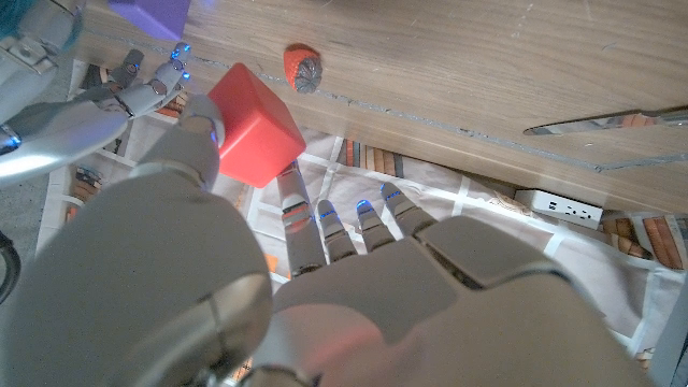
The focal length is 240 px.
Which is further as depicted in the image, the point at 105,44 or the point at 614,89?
the point at 105,44

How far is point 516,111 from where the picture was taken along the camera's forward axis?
25.1 cm

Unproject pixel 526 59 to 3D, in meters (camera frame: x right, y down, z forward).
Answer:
(0.140, -0.096, 0.179)

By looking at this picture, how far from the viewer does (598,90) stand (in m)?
0.19

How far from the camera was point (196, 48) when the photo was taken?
35.5 cm

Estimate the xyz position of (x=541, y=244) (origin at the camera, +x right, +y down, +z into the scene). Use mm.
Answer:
(433, 89, 515)

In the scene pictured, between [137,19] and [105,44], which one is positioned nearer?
[137,19]

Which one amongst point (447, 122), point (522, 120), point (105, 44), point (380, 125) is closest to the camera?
point (522, 120)

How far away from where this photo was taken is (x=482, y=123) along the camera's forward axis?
0.30 metres

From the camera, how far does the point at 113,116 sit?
0.734ft

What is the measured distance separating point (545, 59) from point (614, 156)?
0.666ft

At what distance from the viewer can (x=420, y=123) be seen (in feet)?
1.18

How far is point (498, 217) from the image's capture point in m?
0.53

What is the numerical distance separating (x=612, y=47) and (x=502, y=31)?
63 millimetres

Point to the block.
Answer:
(255, 125)

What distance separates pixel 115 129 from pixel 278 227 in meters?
0.43

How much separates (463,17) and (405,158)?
16.90 inches

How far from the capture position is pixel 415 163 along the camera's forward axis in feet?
1.90
